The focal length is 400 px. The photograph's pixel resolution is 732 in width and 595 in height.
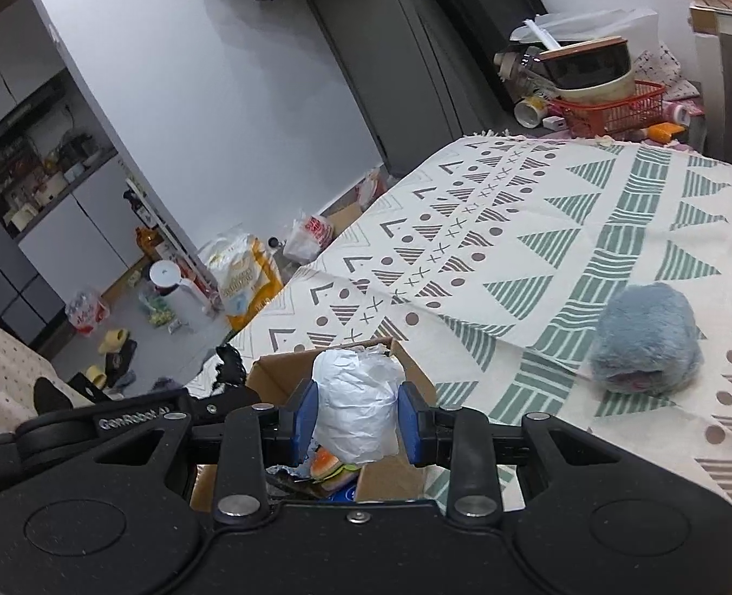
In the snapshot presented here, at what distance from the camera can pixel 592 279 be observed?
372mm

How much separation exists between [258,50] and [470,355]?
140.8 cm

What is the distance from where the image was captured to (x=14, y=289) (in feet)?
6.848

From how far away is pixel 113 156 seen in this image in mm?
1989

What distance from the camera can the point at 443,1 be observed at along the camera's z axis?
0.649 m

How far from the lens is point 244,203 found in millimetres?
1420

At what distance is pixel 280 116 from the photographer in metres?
1.408

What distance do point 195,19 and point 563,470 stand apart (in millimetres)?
1547

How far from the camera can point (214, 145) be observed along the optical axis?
1289 millimetres

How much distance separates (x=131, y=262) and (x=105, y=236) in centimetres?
24.9

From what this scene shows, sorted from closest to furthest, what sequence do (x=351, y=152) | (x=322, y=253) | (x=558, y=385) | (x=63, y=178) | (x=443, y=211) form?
(x=558, y=385), (x=443, y=211), (x=322, y=253), (x=351, y=152), (x=63, y=178)

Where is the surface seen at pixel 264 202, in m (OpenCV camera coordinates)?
(-0.384, -0.359, 1.471)

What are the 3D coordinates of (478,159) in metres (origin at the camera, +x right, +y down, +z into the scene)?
(0.190, -0.231, 0.634)

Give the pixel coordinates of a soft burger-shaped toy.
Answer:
[333,468]

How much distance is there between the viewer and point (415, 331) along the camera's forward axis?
1.395ft

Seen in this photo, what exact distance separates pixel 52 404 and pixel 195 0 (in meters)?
1.330

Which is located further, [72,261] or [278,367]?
[72,261]

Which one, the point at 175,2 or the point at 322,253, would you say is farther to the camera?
the point at 175,2
